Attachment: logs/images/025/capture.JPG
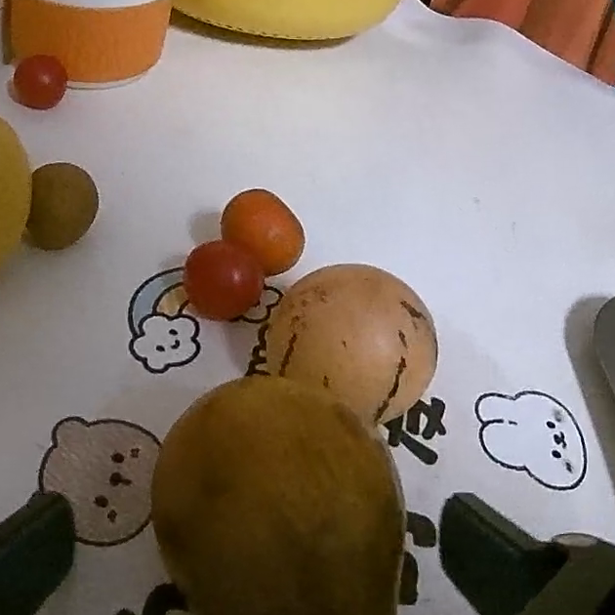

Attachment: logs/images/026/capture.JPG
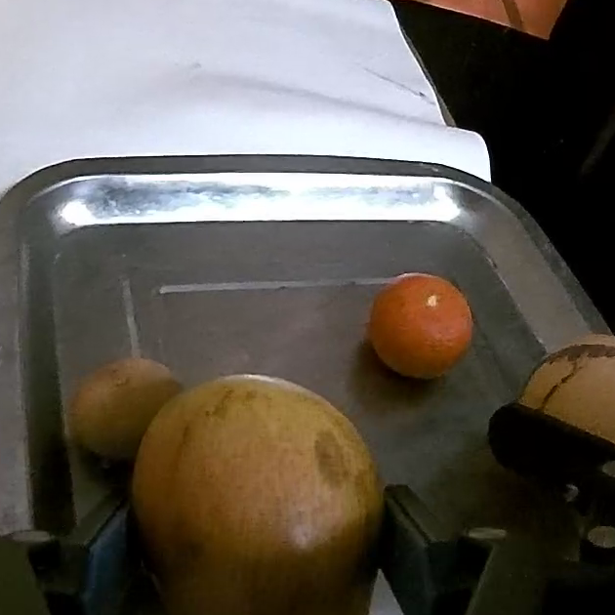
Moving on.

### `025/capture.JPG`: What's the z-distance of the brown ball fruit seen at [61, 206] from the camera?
Estimated at 0.229 m.

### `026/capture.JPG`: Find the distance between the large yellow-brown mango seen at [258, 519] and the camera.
Roughly 0.122 m from the viewpoint.

